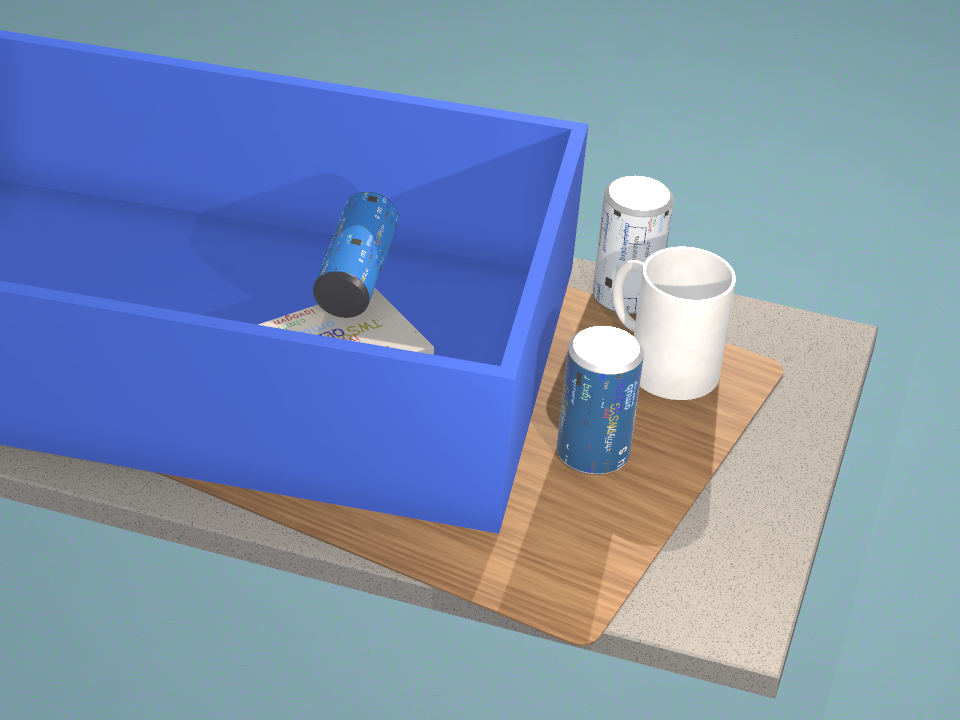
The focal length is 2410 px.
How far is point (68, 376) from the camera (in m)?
2.05
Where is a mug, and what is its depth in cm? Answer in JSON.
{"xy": [679, 319], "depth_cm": 217.0}
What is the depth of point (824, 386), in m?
2.26
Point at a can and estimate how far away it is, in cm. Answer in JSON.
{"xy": [356, 255], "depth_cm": 220.2}
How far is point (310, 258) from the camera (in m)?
2.36
